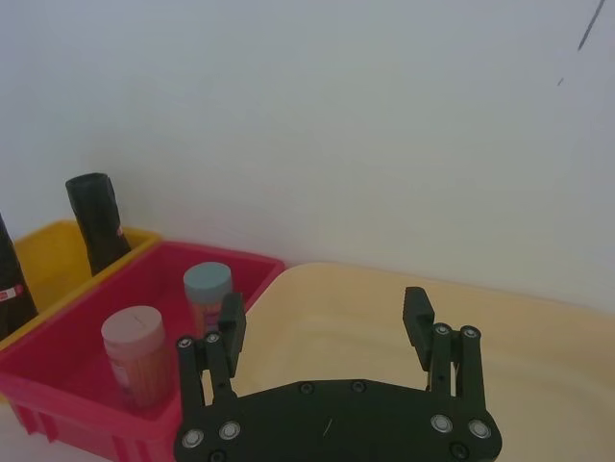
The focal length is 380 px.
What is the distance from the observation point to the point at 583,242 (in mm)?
344

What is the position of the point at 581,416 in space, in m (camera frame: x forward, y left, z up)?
(0.339, -0.247, -0.168)

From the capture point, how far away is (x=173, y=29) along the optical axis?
0.400 meters

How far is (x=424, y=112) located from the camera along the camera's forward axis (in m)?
0.346

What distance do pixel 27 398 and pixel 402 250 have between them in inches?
13.94

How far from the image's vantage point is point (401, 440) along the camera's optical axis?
0.099 metres

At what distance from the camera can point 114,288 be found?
1.364 feet

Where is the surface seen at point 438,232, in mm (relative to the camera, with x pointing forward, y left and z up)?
(393, -135, -2)

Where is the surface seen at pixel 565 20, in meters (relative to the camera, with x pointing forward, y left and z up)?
(0.279, -0.191, 0.156)

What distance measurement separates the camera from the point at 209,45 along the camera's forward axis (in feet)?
1.292

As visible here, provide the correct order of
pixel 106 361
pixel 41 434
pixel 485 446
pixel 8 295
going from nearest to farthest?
pixel 485 446 → pixel 41 434 → pixel 8 295 → pixel 106 361

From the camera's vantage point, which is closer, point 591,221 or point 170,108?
point 591,221

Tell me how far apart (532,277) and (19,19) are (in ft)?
2.112

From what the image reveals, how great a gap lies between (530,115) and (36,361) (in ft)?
1.583

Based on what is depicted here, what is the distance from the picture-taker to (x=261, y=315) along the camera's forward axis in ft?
1.230

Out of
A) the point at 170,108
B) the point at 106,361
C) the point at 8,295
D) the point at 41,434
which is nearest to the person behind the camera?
the point at 41,434

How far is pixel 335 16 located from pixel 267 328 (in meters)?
0.305

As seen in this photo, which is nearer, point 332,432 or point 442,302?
point 332,432

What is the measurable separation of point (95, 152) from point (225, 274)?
0.866 feet

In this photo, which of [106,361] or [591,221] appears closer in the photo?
[591,221]

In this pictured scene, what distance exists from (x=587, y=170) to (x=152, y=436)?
0.395m

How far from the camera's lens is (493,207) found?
36.1cm

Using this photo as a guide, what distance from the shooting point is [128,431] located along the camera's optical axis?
252 mm
